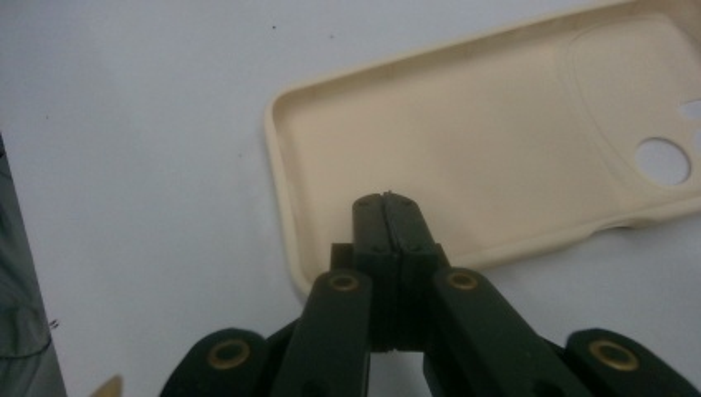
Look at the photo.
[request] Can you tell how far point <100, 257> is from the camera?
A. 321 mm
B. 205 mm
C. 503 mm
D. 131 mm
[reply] D
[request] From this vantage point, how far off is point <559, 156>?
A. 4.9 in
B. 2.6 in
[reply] A
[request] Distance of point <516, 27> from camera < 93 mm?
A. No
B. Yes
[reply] A
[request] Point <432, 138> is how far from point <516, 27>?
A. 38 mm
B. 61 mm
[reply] B
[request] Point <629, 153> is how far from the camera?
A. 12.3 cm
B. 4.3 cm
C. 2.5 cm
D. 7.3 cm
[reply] A
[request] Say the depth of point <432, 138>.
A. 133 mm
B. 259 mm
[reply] A
